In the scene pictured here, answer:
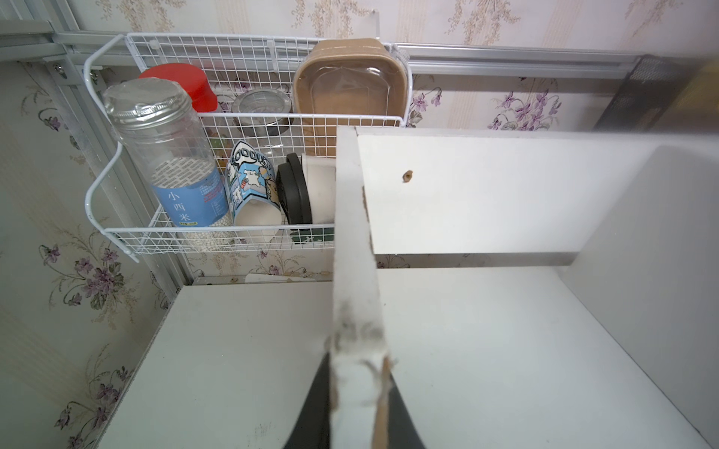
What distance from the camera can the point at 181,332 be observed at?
1.393 feet

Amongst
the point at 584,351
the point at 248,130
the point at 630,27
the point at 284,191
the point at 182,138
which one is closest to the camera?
the point at 584,351

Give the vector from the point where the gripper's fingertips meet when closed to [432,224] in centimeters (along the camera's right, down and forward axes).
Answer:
(5.0, -4.9, 7.0)

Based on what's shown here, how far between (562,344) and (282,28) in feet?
1.395

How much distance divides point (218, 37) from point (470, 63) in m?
0.316

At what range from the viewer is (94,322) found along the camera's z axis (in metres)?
0.362

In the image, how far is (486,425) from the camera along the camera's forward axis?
5.30 inches

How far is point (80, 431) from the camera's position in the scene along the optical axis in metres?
0.338

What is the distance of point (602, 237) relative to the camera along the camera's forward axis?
17.2 cm

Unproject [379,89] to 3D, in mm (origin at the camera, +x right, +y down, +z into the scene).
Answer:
(26, -133, 272)

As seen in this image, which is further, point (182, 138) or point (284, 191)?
point (284, 191)

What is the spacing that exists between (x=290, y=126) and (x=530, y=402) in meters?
0.290

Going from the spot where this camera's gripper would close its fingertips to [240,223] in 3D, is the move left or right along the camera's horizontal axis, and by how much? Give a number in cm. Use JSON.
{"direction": "left", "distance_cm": 11.6}

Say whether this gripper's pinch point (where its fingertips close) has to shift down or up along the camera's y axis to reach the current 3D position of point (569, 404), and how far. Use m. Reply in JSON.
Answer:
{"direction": "down", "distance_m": 0.045}

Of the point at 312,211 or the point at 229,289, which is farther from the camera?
the point at 229,289

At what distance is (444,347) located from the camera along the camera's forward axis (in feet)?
0.550

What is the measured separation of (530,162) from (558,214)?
0.048 m

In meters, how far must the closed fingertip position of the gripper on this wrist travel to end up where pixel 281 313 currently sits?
0.407

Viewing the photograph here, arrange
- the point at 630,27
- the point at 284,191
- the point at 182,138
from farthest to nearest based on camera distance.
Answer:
1. the point at 630,27
2. the point at 284,191
3. the point at 182,138

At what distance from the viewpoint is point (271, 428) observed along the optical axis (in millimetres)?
332

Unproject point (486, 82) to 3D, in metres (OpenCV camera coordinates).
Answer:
(0.203, -0.202, 0.388)

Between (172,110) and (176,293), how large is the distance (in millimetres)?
457

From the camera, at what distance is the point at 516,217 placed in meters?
0.165

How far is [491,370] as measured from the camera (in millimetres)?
155

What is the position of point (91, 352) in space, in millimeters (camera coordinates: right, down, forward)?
(-373, 174, 356)

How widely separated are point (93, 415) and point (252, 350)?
0.219 metres
